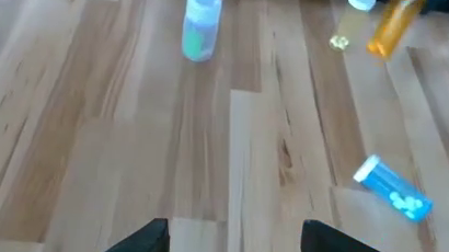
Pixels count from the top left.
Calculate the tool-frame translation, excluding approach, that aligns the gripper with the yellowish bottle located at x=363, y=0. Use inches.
The alignment correction needed for the yellowish bottle located at x=363, y=0 in gripper coordinates is 5.7 inches right and 3.9 inches up.
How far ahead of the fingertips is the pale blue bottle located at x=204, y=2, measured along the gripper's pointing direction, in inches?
Estimated 10.1 inches.
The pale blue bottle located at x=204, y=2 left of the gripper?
yes
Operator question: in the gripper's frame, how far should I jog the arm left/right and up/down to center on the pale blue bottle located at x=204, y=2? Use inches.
Aligning the claw with the pale blue bottle located at x=204, y=2 in the gripper frame takes 0.7 inches left and 3.6 inches up.
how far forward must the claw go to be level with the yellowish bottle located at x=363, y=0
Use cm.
About 30.0 centimeters, forward only.
